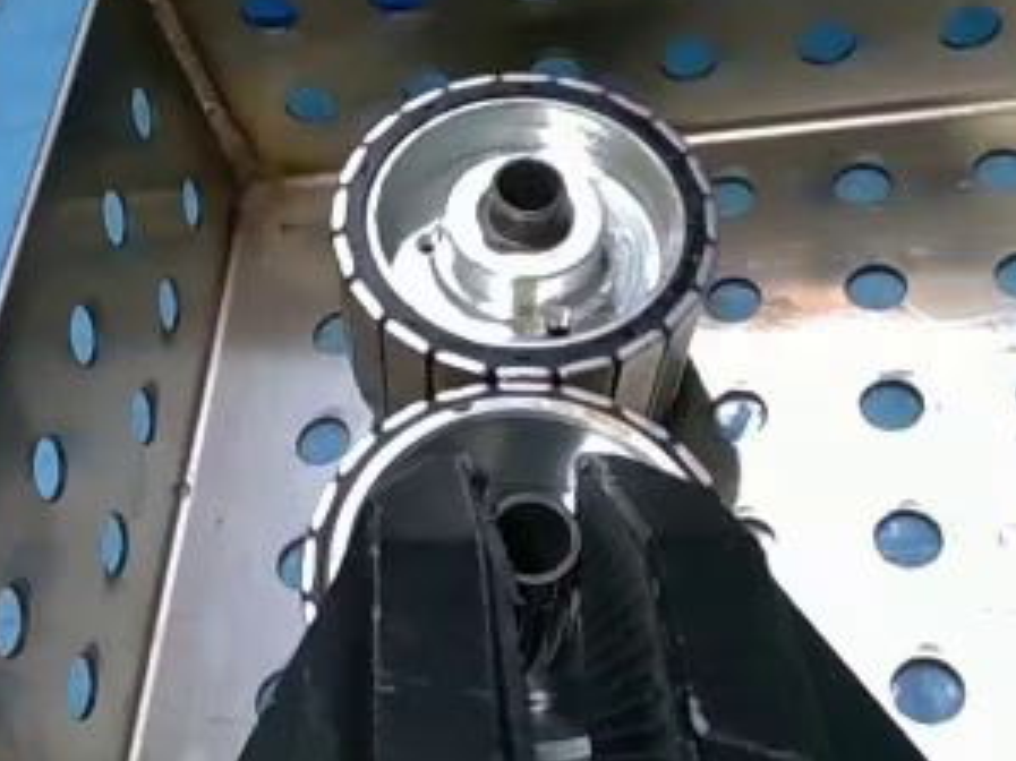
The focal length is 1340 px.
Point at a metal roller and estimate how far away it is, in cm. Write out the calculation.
Location: (524, 225)
Edges: (334, 244), (715, 244)
Size in pixels = 715 - 334 = 381 px
True size ~ 3.5 cm
Depth = focal length * true size / size in pixels = 1340 * 3.5 / 381 = 12.3 cm
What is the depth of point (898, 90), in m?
0.16
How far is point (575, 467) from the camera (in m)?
0.11
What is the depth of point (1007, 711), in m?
0.12
